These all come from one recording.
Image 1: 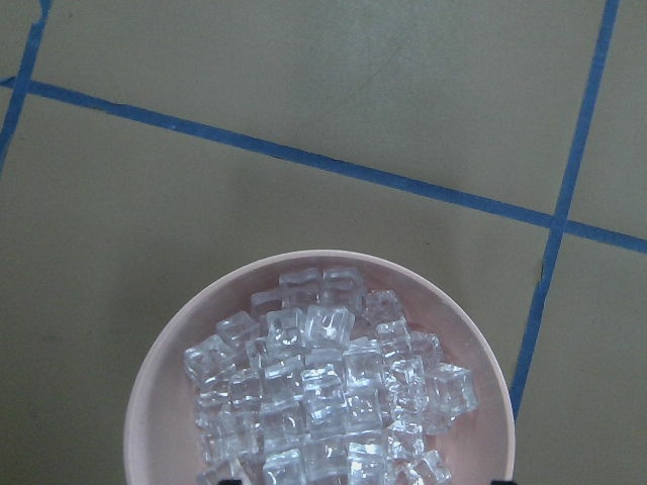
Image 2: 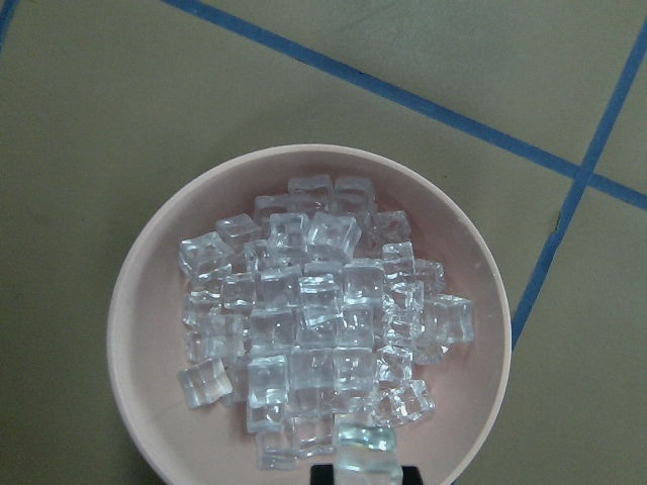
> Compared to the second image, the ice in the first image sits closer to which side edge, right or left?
right
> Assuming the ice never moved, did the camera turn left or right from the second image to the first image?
left
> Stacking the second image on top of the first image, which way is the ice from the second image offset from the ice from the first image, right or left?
left
